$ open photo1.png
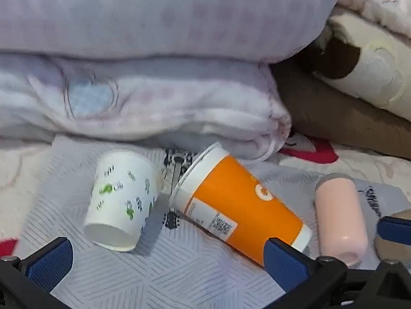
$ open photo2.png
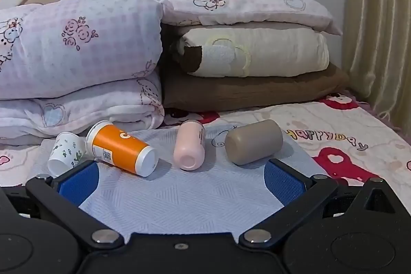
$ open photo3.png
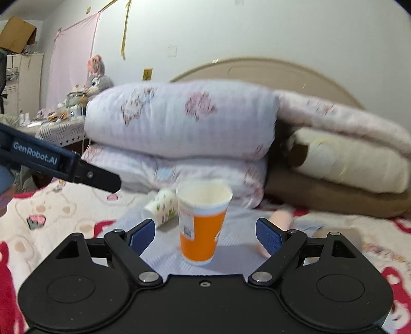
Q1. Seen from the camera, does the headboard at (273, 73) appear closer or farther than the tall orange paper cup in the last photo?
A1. farther

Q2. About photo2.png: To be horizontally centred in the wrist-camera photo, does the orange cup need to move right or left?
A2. right

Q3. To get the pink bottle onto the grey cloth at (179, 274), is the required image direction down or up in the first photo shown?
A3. down

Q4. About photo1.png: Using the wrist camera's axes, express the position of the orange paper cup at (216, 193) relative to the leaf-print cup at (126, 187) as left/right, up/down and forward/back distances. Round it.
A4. 3 inches to the right, then 0 inches down, then 0 inches forward

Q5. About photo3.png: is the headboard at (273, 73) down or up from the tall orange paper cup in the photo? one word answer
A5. up

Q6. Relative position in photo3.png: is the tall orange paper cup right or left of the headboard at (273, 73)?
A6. left

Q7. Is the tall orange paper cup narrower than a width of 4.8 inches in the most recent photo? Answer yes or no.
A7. yes

